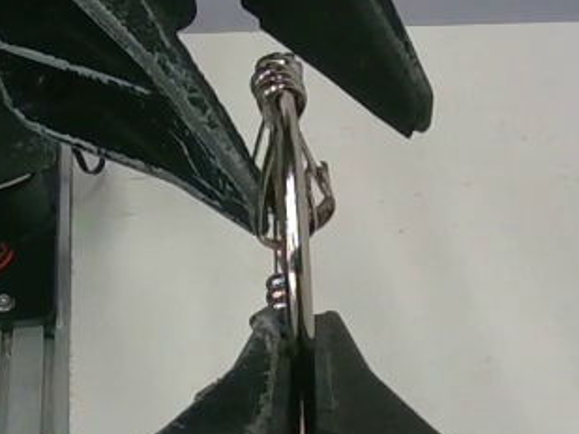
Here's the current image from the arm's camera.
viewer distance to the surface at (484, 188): 26.2 in
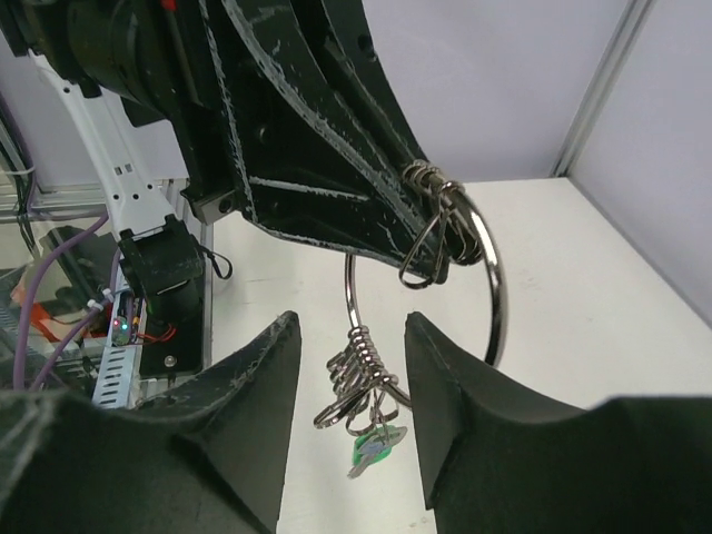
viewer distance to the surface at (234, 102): 5.5 in
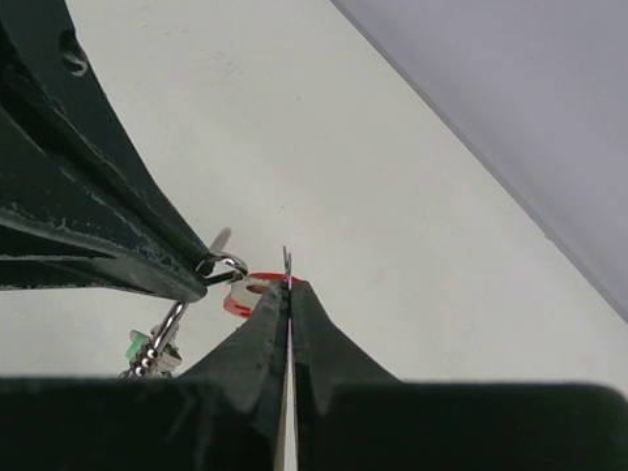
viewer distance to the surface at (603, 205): 26.0 in
